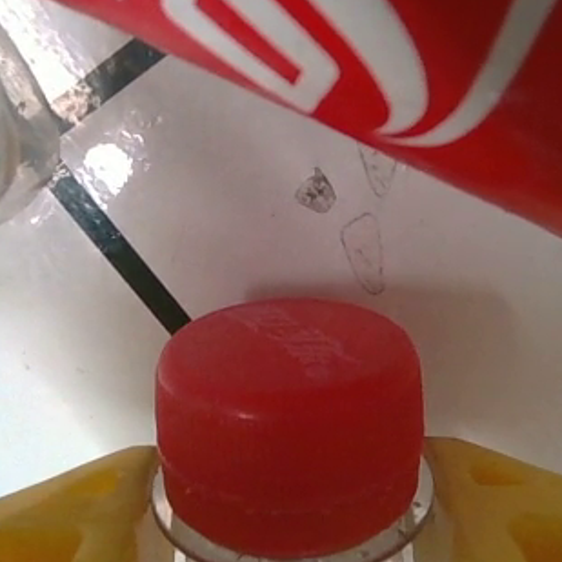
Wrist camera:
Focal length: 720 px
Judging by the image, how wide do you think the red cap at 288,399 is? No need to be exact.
It's about 3cm across.
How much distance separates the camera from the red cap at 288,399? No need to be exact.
Close to 7cm.
